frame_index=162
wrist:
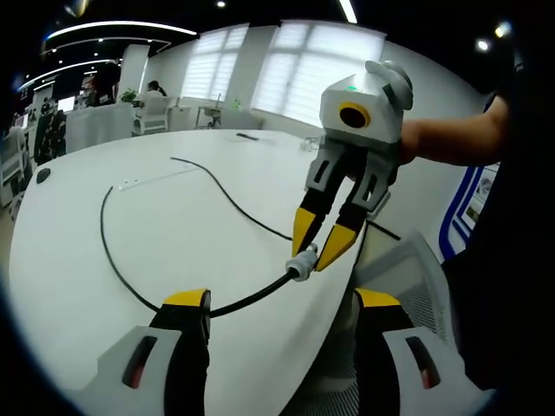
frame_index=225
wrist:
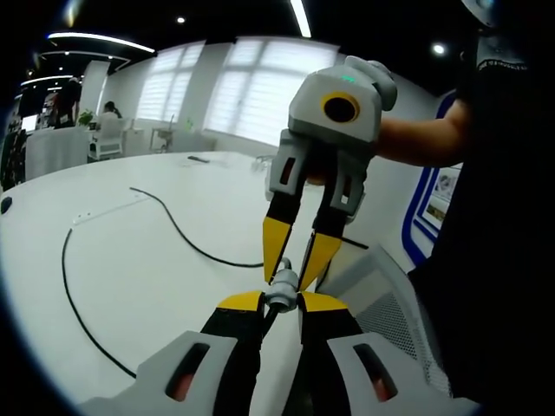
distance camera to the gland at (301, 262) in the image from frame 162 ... 15.4 centimetres.
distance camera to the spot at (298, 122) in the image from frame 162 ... 253.8 centimetres.
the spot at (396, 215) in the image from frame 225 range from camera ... 217.5 centimetres.
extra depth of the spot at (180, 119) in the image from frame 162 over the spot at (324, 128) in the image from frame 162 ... 270.9 centimetres.
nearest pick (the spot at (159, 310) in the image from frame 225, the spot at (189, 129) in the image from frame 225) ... The spot at (159, 310) in the image from frame 225.
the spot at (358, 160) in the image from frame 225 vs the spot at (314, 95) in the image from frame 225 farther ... The spot at (358, 160) in the image from frame 225.
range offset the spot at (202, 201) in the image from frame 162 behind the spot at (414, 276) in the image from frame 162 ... 21.0 centimetres.
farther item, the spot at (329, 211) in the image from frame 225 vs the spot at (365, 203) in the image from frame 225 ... The spot at (365, 203) in the image from frame 225.
